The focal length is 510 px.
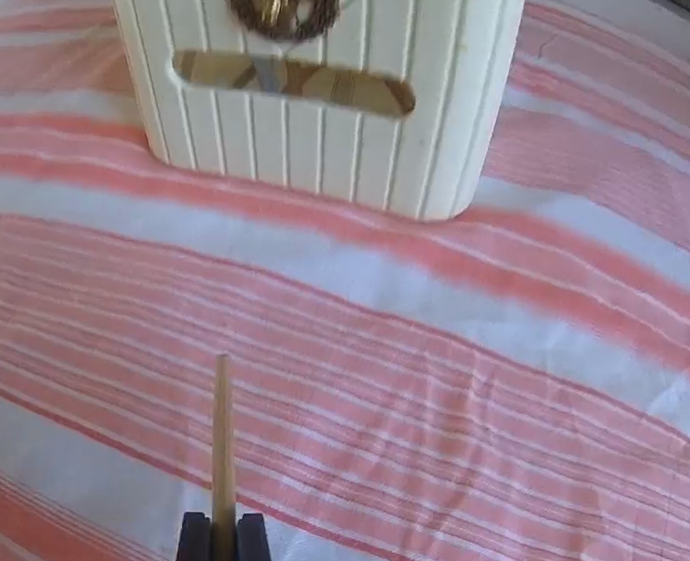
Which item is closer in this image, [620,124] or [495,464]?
[495,464]

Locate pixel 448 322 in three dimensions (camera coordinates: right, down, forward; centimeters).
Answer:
(3.9, 1.4, 19.0)

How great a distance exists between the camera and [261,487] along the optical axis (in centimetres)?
14.4

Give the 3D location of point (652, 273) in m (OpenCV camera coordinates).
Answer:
(0.154, -0.012, 0.223)

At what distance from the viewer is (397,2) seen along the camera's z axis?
151 mm

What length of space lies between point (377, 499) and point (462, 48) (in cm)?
14.8

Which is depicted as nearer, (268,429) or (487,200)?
(268,429)

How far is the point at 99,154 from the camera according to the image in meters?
0.24

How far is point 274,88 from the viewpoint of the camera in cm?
18.9

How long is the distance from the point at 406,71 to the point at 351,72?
0.02 meters

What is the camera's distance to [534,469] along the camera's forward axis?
0.16m

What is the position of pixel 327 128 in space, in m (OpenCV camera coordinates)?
(-0.005, -0.061, 0.198)

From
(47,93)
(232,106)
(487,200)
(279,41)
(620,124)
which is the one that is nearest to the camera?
(279,41)

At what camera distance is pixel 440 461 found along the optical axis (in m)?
0.16

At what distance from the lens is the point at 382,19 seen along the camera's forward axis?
6.20 inches

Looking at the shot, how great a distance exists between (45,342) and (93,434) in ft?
0.15

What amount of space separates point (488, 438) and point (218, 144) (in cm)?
16.0

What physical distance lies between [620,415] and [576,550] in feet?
0.19

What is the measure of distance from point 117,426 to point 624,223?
254mm

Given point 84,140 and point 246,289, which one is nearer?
point 246,289

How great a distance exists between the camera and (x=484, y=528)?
0.14 m

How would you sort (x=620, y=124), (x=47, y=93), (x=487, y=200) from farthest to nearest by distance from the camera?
(x=620, y=124), (x=47, y=93), (x=487, y=200)

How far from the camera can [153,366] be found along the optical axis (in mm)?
165
